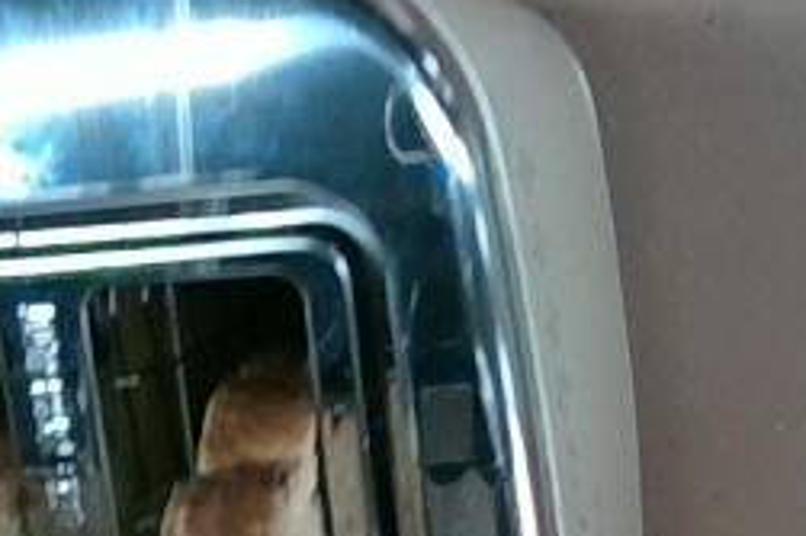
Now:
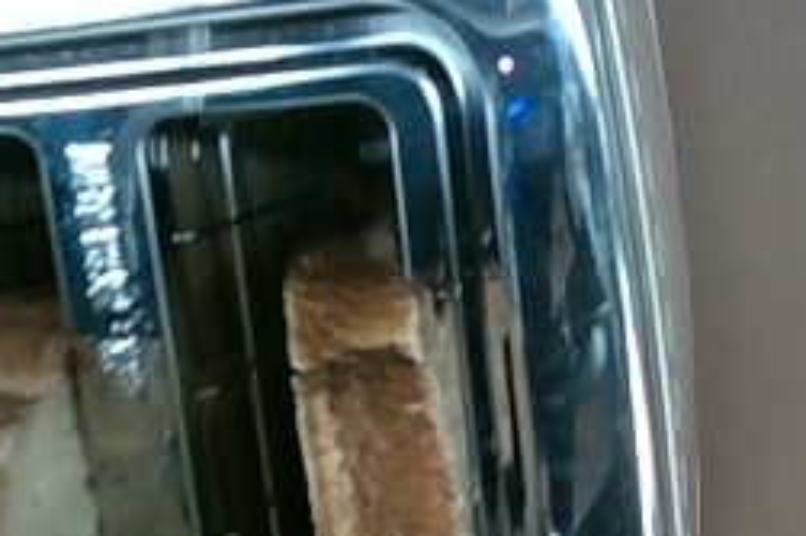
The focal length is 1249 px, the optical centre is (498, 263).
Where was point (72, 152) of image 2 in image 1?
[21, 312]
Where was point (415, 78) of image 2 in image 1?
[327, 252]
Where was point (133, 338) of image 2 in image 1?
[76, 479]
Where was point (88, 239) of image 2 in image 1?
[35, 390]
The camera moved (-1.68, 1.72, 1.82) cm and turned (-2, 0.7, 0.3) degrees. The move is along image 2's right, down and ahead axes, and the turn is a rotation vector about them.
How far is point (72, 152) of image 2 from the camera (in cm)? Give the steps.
In image 1: (21, 312)
Lens distortion: small
With the camera's turn undone = (21, 312) rotated by (2, -0.7, -0.3) degrees = (4, 271)
Shift in y = 271 - 152 = 119 px
Pixels from centre = 271 - 263 = 8 px
Depth = (focal length * move down - pixels from centre * move ahead) / shift = (1249 * 1.72 - 8 * 1.82) / 119 = (2148.28 - 14.56) / 119 = 2133.72 / 119 = 17.9 cm
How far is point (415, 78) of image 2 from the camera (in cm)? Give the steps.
In image 1: (327, 252)
Lens distortion: small
With the camera's turn undone = (327, 252) rotated by (2, -0.7, -0.3) degrees = (311, 209)
Shift in y = 209 - 78 = 131 px
Pixels from centre = 209 - 263 = -54 px
Depth = (focal length * move down - pixels from centre * move ahead) / shift = (1249 * 1.72 - (-54) * 1.82) / 131 = (2148.28 - (-98.28)) / 131 = 2246.56 / 131 = 17.1 cm
